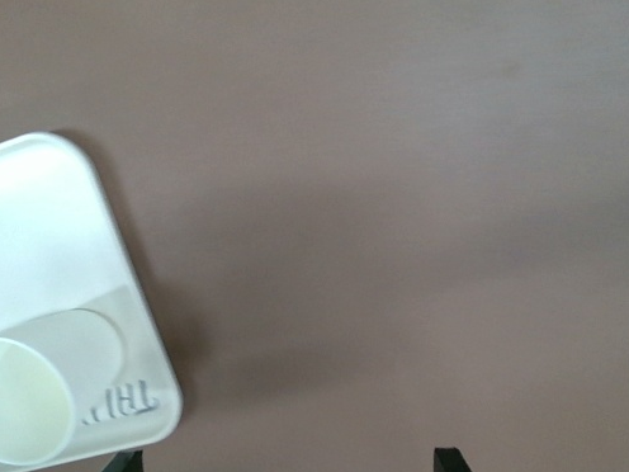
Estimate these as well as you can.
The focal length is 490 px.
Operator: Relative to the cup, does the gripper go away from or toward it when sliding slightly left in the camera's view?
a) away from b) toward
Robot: b) toward
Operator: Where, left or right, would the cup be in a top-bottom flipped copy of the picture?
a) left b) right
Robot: a) left
